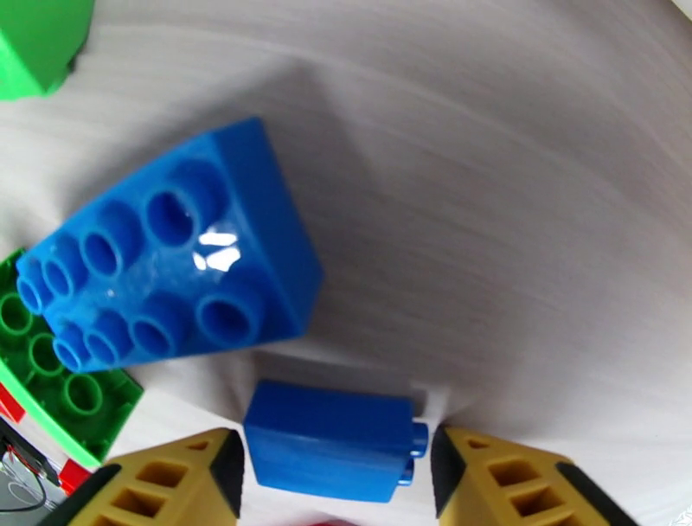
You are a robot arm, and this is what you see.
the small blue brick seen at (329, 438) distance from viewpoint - 3 in
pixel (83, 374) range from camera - 3 in
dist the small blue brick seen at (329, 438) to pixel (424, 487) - 2 in
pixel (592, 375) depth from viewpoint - 3 in
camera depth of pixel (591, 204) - 2 in
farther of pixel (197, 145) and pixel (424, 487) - pixel (424, 487)
